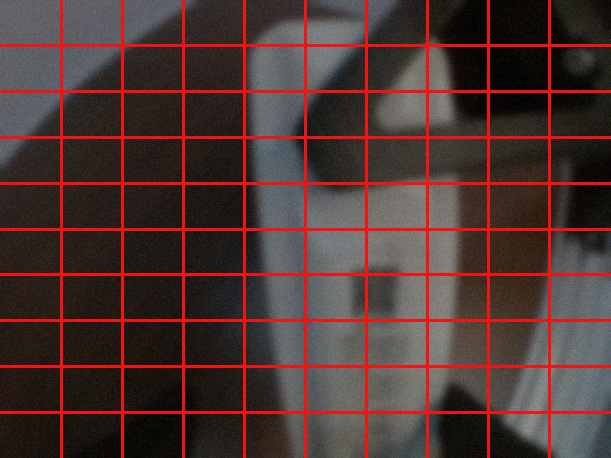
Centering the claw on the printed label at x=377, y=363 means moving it 14mm right and 29mm up.
